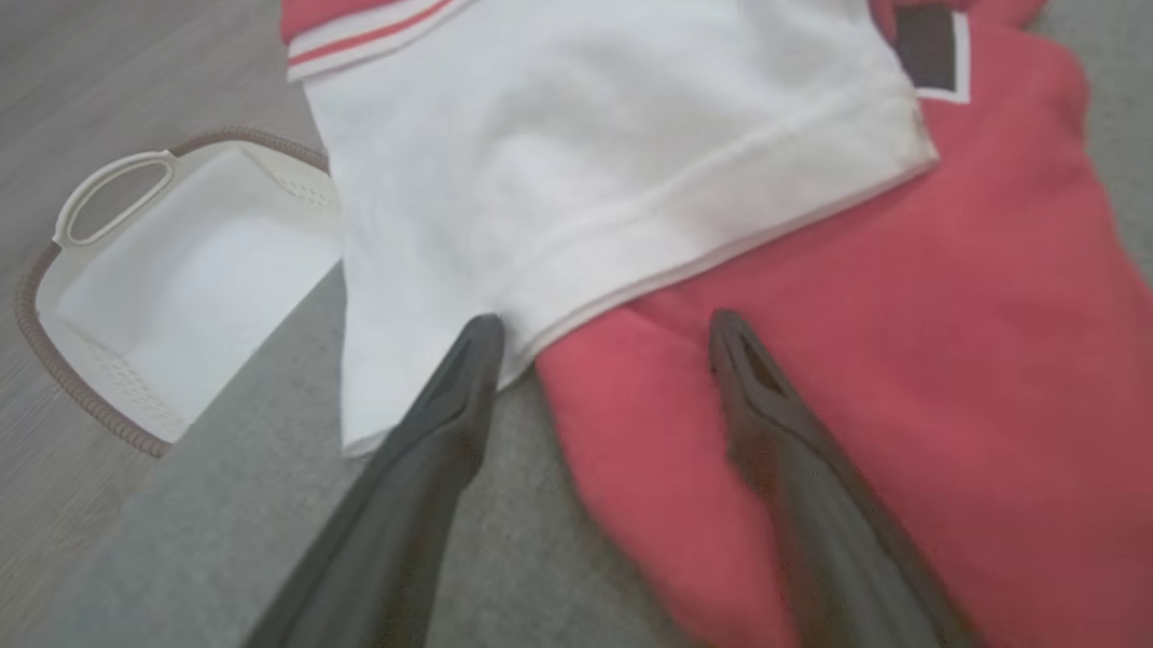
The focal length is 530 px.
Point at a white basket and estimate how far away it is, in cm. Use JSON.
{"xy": [155, 299], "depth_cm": 45.9}
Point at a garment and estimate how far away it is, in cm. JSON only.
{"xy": [610, 94], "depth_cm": 9.8}
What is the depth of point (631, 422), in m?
0.087
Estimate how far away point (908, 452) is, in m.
0.074
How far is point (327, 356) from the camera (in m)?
0.120
